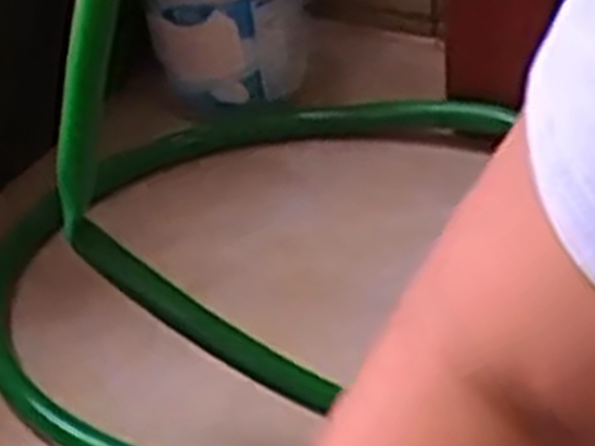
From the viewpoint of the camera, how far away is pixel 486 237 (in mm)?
323

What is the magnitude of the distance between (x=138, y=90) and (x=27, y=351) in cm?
25.0

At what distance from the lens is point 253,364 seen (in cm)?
59.2

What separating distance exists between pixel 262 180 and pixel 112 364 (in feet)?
0.609

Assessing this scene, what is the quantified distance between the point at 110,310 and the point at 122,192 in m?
0.115

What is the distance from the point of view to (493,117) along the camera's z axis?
2.598 feet

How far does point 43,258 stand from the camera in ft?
2.494

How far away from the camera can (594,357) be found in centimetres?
29.4

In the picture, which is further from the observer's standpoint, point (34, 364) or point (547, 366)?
point (34, 364)

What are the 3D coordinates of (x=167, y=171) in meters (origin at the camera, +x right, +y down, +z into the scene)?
(-0.088, -0.036, 0.836)

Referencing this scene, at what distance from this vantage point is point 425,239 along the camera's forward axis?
28.55 inches

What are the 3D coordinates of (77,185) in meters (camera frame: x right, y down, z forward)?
(-0.098, -0.017, 0.548)

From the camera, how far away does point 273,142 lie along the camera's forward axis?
2.793 ft

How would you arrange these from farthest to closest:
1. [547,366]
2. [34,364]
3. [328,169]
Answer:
[328,169]
[34,364]
[547,366]

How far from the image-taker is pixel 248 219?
785 mm

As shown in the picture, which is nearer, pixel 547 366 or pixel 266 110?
pixel 547 366

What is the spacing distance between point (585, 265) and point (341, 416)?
0.100 metres

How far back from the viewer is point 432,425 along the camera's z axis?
313 millimetres

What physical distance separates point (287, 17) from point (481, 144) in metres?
0.157

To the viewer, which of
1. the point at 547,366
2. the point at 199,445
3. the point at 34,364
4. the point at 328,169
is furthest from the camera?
the point at 328,169

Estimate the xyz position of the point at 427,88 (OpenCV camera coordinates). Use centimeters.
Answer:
(9.9, -10.2, 92.4)

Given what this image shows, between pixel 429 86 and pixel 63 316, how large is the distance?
346mm

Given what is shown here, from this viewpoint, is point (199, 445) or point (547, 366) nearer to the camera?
point (547, 366)
